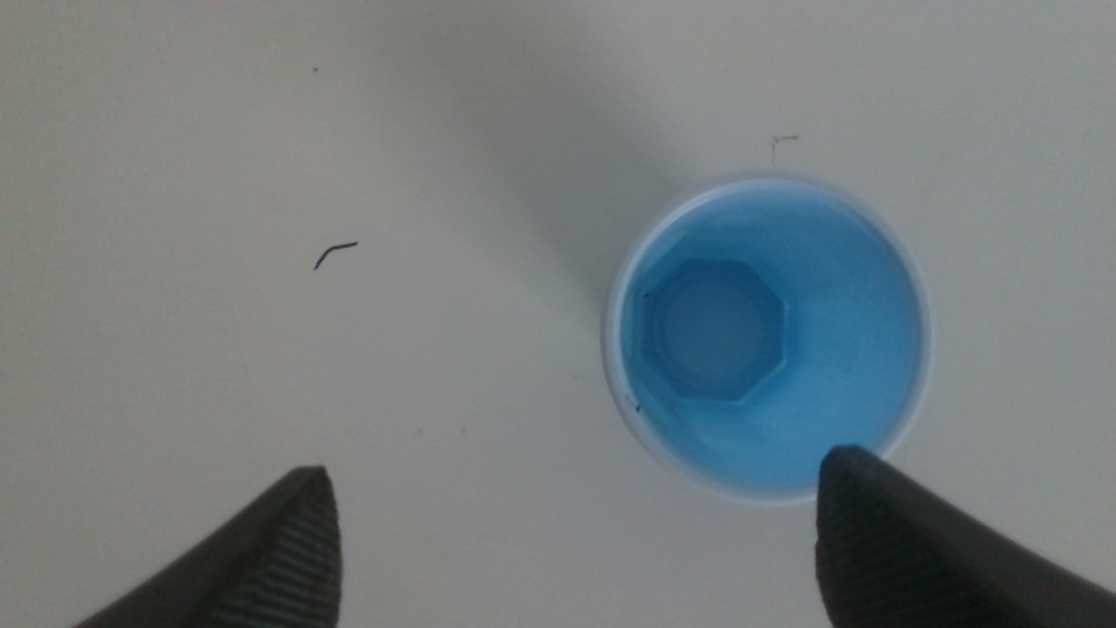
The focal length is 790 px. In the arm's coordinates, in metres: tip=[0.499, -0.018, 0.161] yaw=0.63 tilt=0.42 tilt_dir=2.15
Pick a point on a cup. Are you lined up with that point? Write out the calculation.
Cup: pixel (766, 335)
Spot straight below the gripper: (566, 435)
Gap right in the image ≈ 0.064 m
Gap up in the image ≈ 0.030 m
Image right, in the arm's axes = (cos(yaw), sin(yaw)) = (cos(0.63), sin(0.63)) = (0.808, 0.589)
Image up, in the arm's axes = (-sin(yaw), cos(yaw)) = (-0.589, 0.808)
Move = gap right × image right + gap up × image up = 0.064 × (0.808, 0.589) + 0.030 × (-0.589, 0.808) = (0.034, 0.062) m
Target = tip + move = (0.499, -0.018) + (0.034, 0.062) = (0.533, 0.044) m
Distance to move = √(0.034² + 0.062²) = 0.071 m
Lined up (within 0.02 m)? 0.071 ≥ 0.02, so no
